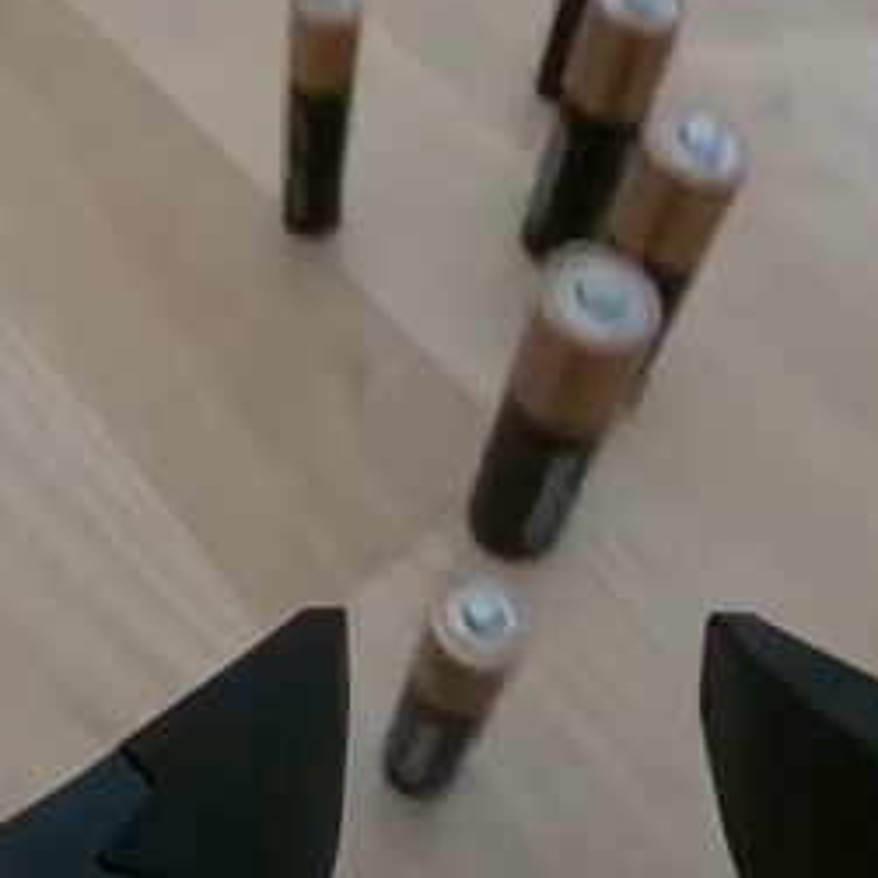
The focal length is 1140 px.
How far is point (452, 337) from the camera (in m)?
0.183
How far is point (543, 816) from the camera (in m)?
0.140
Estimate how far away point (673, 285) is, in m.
0.152
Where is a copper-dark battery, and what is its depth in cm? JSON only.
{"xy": [323, 5], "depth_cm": 15.6}
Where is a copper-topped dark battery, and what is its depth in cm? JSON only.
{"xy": [596, 316], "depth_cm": 12.3}
